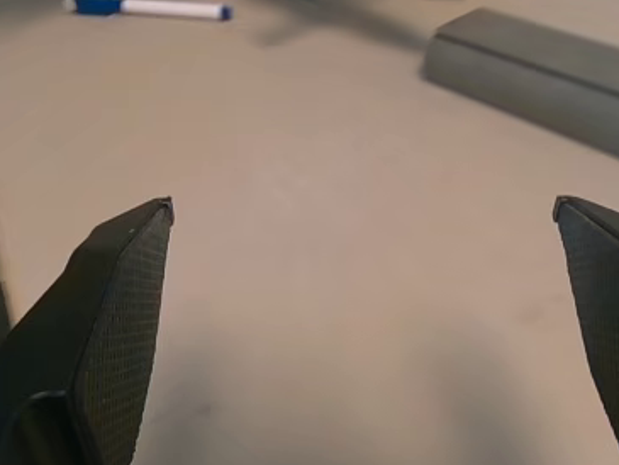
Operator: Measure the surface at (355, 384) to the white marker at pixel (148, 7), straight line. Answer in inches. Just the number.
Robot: 12.4
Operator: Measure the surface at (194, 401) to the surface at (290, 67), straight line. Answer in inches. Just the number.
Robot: 8.9
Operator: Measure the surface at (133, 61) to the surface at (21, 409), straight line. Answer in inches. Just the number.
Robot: 13.1
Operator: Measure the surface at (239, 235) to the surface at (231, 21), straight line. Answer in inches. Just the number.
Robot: 8.5
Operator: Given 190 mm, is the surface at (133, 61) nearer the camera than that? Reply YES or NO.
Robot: NO
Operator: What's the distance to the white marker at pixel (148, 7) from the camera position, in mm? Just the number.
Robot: 432
